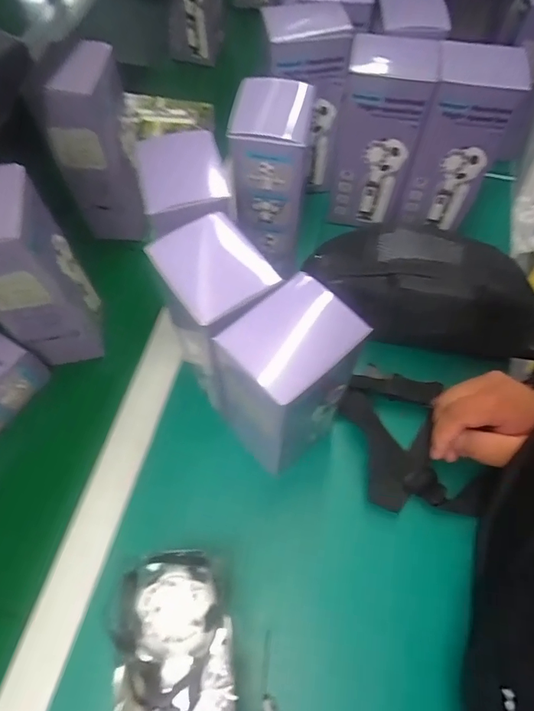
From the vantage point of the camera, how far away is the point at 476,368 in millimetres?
489

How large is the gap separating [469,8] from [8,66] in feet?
2.040

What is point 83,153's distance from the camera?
1.547 feet

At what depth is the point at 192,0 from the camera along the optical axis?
2.177 ft

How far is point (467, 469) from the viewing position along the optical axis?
428 mm

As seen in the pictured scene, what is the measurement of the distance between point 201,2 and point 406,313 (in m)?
0.569

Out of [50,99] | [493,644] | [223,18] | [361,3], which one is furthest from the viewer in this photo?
[223,18]

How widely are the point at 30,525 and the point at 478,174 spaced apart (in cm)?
65.4

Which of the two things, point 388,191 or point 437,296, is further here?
point 388,191

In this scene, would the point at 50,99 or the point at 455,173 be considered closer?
the point at 50,99

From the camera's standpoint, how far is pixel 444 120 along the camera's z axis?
1.456 feet

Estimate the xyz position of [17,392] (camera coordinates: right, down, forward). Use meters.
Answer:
(-0.248, 0.037, 0.458)

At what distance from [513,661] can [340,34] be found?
0.521 m

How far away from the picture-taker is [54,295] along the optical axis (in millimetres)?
407

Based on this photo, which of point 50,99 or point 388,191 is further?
point 388,191

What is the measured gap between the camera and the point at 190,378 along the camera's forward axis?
47.2 centimetres

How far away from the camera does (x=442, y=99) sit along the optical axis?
42.4cm

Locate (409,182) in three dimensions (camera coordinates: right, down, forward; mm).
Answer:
(159, -193, 512)

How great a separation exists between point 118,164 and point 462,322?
1.283 ft

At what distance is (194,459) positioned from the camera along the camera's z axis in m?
0.462

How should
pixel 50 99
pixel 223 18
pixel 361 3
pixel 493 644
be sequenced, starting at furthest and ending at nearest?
pixel 223 18 → pixel 361 3 → pixel 50 99 → pixel 493 644

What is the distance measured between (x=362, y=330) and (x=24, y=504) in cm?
49.0

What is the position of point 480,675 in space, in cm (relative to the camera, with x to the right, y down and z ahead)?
(13.4, 20.2, 29.0)
